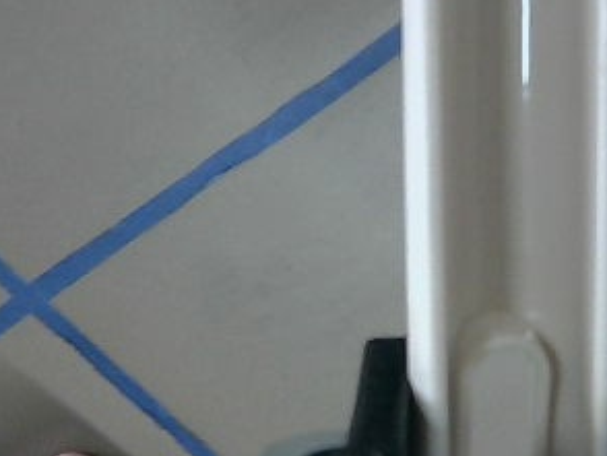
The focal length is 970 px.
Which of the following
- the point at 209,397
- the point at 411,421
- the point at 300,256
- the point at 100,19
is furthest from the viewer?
the point at 209,397

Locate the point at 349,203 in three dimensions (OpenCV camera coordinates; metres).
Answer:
(0.019, -0.010, 0.389)

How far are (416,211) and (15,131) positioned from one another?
269 mm

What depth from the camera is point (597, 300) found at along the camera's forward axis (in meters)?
0.14

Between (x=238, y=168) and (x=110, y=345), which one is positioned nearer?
(x=238, y=168)

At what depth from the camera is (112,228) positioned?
396 mm

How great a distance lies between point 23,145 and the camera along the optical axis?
38.2 centimetres

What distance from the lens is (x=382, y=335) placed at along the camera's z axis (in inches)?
16.54

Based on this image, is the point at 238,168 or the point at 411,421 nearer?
the point at 411,421

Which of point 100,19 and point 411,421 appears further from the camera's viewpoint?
point 100,19

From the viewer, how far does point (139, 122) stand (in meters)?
0.38

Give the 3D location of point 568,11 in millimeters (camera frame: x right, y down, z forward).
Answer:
(39, -32, 140)

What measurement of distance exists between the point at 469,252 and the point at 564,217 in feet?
0.05

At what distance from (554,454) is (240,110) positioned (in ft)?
0.81

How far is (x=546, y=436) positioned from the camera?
0.15 metres

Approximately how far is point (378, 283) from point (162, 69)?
0.12 metres

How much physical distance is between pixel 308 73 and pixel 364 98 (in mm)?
23

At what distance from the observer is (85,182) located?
1.272 ft

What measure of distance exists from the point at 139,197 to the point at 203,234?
0.03 meters

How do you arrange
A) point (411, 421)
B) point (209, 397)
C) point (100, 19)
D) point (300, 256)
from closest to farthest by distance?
point (411, 421) < point (100, 19) < point (300, 256) < point (209, 397)

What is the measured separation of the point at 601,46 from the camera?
13.8cm

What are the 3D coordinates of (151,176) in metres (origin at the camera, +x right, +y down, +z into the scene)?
(-0.058, -0.020, 0.387)

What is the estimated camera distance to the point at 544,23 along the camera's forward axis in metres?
0.14
